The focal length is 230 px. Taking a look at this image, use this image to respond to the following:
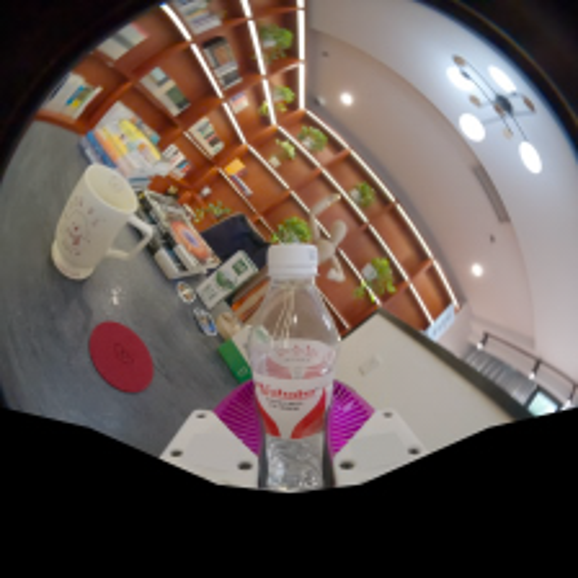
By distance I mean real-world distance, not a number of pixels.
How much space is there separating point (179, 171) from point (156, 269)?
7.302 feet

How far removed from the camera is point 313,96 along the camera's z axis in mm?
1907

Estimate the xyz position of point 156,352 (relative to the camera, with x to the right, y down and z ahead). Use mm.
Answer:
(-172, 82, 245)

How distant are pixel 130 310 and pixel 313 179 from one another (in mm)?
2413

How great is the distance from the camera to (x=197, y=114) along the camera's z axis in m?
1.30

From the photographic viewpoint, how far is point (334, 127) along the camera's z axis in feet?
6.86

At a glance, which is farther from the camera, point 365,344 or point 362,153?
point 362,153

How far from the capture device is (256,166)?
2314 millimetres

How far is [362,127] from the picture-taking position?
1845 millimetres

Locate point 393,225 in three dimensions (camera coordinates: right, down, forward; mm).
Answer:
(1180, -711, 2315)

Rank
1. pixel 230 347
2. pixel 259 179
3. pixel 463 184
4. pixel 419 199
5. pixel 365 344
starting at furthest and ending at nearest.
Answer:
pixel 259 179, pixel 419 199, pixel 463 184, pixel 365 344, pixel 230 347

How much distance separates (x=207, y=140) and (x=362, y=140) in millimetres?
1662

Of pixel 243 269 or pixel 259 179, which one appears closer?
pixel 243 269

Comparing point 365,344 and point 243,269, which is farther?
point 365,344

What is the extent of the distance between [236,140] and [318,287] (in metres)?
2.00

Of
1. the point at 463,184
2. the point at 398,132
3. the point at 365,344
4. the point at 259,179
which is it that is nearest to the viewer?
the point at 365,344

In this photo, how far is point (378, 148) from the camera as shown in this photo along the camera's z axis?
193.1 centimetres

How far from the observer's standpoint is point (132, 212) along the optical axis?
0.605ft

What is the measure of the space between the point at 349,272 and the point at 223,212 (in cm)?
155.1

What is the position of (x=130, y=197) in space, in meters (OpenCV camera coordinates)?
(-0.191, -0.109, 0.202)

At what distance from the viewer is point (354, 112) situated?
1720 millimetres

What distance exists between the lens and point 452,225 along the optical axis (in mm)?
1743

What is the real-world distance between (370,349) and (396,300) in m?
1.59
